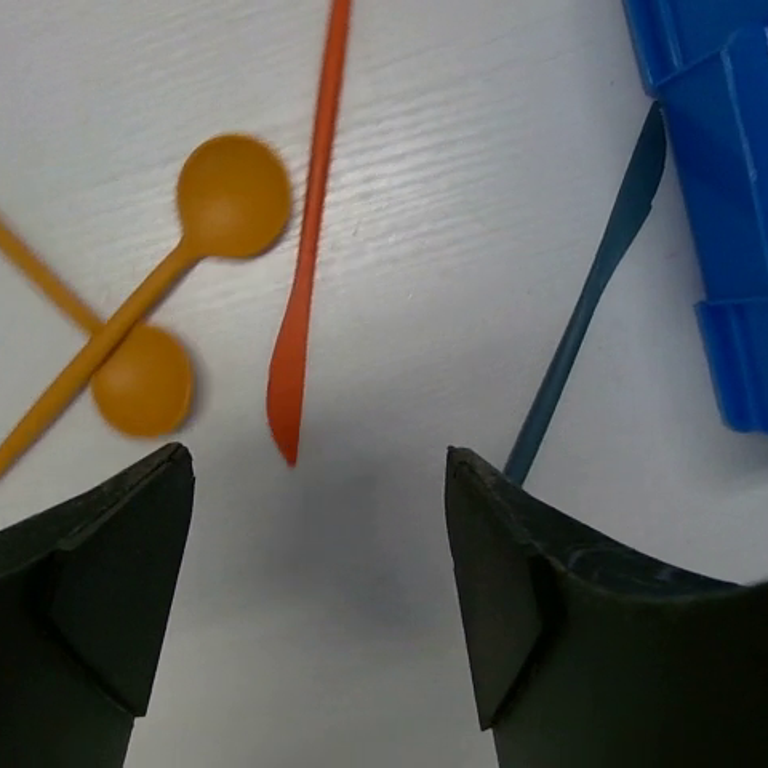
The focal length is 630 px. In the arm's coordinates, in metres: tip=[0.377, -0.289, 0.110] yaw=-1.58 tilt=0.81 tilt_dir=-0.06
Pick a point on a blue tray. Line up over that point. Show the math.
Blue tray: pixel (757, 79)
Spot straight below the gripper: (314, 415)
Error right in the image ≈ 0.121 m
Error up in the image ≈ 0.100 m
Image right, in the arm's axes = (cos(yaw), sin(yaw)) = (cos(-1.58), sin(-1.58)) = (-0.009, -1.000)
Image up, in the arm's axes = (-sin(yaw), cos(yaw)) = (1.000, -0.009)
Move = error right · image right + error up · image up = 0.121 · (-0.009, -1.000) + 0.100 · (1.000, -0.009) = (0.099, -0.122) m
New position = tip + move = (0.377, -0.289) + (0.099, -0.122) = (0.476, -0.411) m
Distance to move = √(0.099² + (-0.122)²) = 0.157 m
Already lined up (within 0.02 m)? 0.157 ≥ 0.02, so no
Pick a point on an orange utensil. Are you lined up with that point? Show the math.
Orange utensil: pixel (288, 368)
Spot straight below the gripper: (314, 415)
Error right in the image ≈ -0.010 m
Error up in the image ≈ 0.018 m
Image right, in the arm's axes = (cos(yaw), sin(yaw)) = (cos(-1.58), sin(-1.58)) = (-0.009, -1.000)
Image up, in the arm's axes = (-sin(yaw), cos(yaw)) = (1.000, -0.009)
Move = error right · image right + error up · image up = -0.010 · (-0.009, -1.000) + 0.018 · (1.000, -0.009) = (0.018, 0.010) m
New position = tip + move = (0.377, -0.289) + (0.018, 0.010) = (0.395, -0.279) m
Distance to move = √(0.018² + 0.010²) = 0.021 m
Lined up (within 0.02 m)? 0.021 ≥ 0.02, so no
